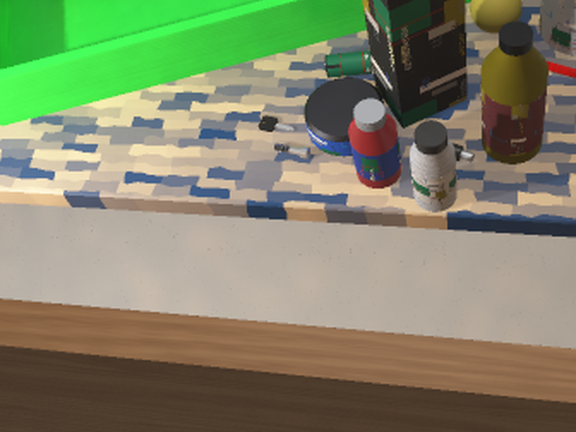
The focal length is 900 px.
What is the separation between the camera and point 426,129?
2.704 ft

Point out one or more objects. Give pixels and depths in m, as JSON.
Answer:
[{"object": "ball", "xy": [496, 6], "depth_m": 0.956}, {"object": "bottle", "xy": [513, 96], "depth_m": 0.818}]

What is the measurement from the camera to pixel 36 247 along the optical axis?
183.0 cm

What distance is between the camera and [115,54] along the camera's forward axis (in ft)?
3.27

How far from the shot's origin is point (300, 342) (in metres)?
0.35

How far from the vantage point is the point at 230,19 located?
38.74 inches

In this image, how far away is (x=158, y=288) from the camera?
1.73m

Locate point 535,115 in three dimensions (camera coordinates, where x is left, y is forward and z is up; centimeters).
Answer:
(-23.5, 85.0, 9.5)

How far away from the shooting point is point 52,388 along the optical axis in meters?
0.41

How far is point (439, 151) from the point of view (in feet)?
2.70
